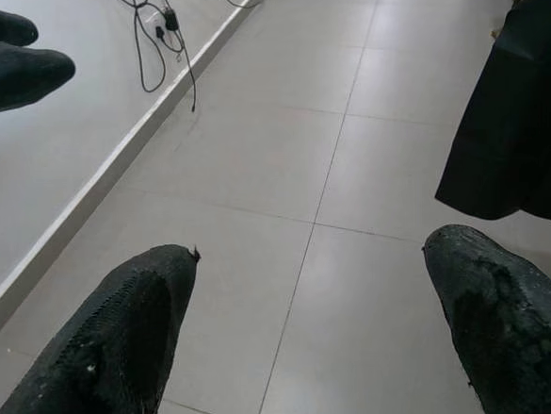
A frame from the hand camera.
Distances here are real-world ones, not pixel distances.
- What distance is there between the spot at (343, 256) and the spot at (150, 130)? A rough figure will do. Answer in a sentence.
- The distance of the spot at (343, 256) from the spot at (150, 130) is about 86 cm.
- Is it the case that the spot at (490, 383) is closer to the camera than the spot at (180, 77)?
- yes
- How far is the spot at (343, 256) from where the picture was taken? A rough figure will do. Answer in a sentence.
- The spot at (343, 256) lies at roughly 99 cm from the camera.
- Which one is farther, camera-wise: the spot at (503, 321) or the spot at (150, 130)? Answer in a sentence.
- For the spot at (503, 321) versus the spot at (150, 130), the deeper object is the spot at (150, 130).
